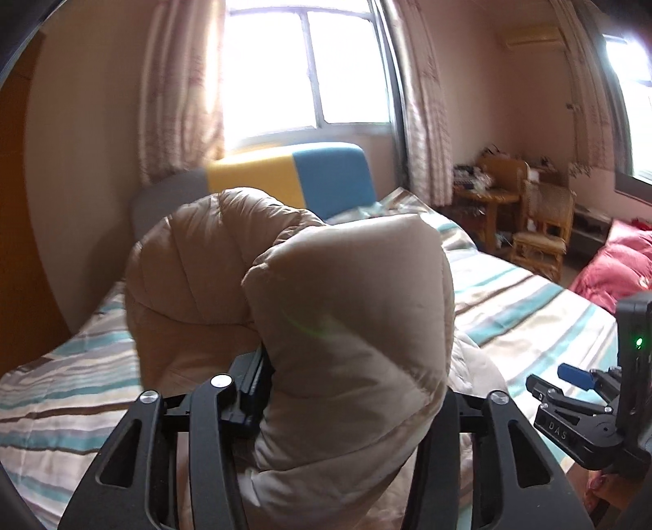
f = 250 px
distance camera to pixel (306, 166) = 106.5 centimetres.
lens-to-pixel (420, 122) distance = 123.6 centimetres.
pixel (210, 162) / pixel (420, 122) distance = 118.7 centimetres.
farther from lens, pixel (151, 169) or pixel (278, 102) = Pixel (278, 102).
